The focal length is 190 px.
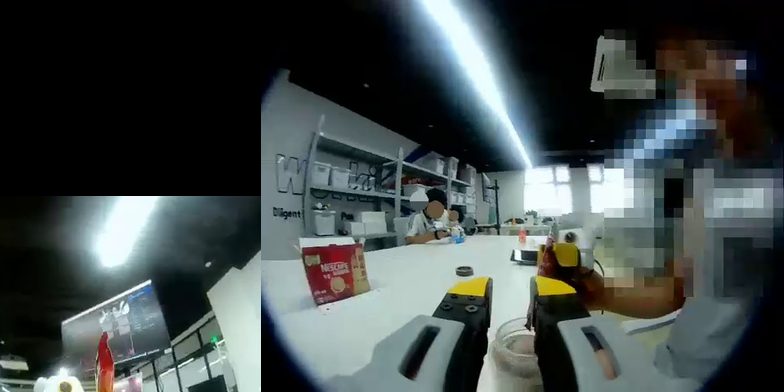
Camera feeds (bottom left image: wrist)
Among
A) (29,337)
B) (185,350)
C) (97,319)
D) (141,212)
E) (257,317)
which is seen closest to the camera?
(97,319)

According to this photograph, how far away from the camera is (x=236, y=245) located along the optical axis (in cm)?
237.0

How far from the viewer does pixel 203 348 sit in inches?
151.21

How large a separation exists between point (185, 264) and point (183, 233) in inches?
21.83

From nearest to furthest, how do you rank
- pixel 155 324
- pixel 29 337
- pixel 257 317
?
pixel 155 324 < pixel 257 317 < pixel 29 337

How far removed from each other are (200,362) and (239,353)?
5.333 ft

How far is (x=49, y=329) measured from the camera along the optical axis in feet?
10.54

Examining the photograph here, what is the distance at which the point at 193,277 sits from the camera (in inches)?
111.05

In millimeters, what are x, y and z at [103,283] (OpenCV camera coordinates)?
(-370, -143, 2607)

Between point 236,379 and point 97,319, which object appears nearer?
point 97,319

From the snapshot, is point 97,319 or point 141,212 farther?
point 141,212

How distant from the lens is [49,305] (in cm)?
272.0

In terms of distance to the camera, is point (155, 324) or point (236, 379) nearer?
point (155, 324)

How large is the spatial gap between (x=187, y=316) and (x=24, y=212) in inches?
135.59

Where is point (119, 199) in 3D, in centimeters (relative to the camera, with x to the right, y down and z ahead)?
(-8.0, -93.0, 169.2)

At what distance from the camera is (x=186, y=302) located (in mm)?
3369

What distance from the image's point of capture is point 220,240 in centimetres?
228.1

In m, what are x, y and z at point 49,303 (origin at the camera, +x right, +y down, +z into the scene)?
(-1.235, 0.135, 2.690)

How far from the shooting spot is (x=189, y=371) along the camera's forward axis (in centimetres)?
409.8

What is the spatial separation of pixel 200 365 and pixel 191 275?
2231 mm

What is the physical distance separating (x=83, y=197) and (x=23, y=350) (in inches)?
139.18

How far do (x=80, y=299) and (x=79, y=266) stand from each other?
64.4cm

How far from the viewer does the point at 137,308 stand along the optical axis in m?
0.88
